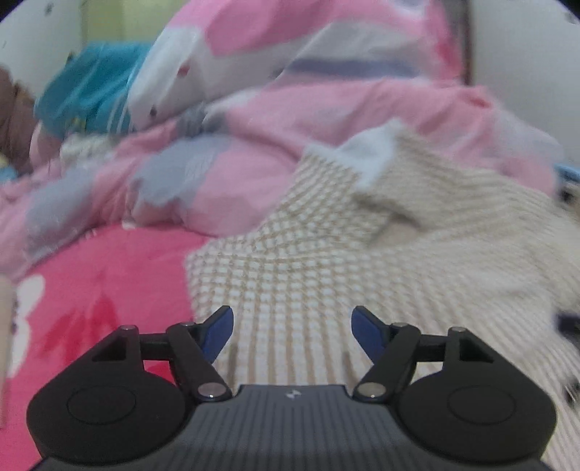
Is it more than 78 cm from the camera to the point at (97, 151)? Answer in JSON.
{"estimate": false}
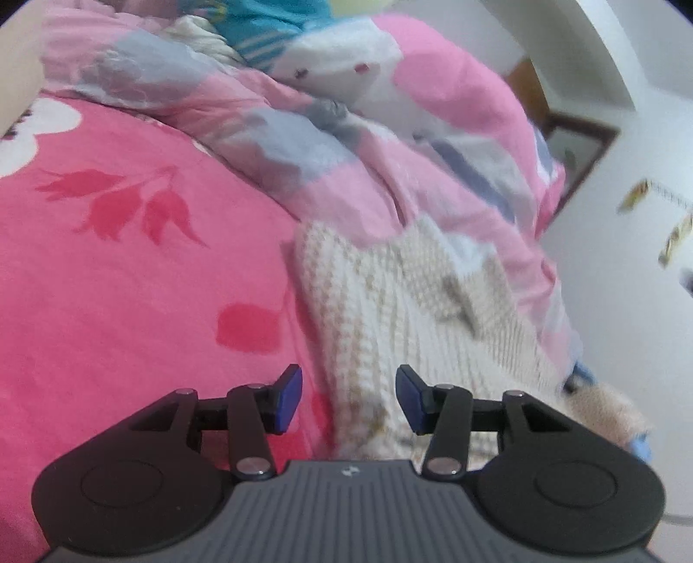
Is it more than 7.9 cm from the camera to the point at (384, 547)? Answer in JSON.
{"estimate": false}
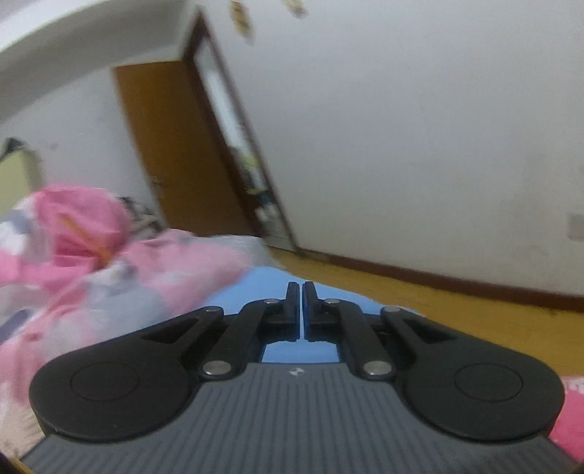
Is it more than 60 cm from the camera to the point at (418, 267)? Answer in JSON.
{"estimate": true}
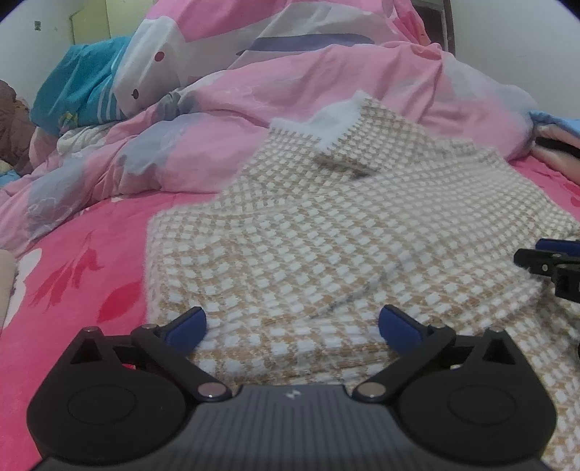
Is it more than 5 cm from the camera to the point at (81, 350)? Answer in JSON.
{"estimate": true}
